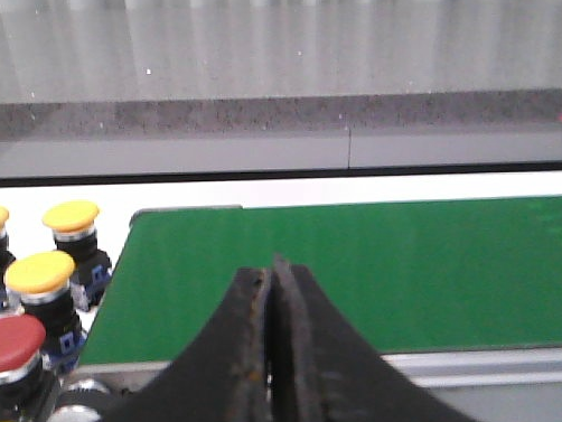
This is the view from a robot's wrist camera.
Q: Estimate the real-world distance between the green belt at 380,270 and the spot at 474,168.
A: 317 millimetres B: 944 millimetres C: 547 millimetres
A: A: 317 millimetres
Q: Which is farther from the spot the photo was taken from, the spot at 20,380 or the green belt at 380,270?
A: the green belt at 380,270 B: the spot at 20,380
A: A: the green belt at 380,270
Q: If you measured straight from the spot at 76,394 to the spot at 314,163 with a ruler, what would you get?
A: 592 millimetres B: 387 millimetres
A: B: 387 millimetres
Q: From this vantage point, how far off is the spot at 314,163?
A: 1184 millimetres B: 589 millimetres
A: B: 589 millimetres
Q: Guess how far the spot at 474,168 is from the lens.
A: 266 millimetres B: 397 millimetres C: 594 millimetres D: 178 millimetres
A: C: 594 millimetres
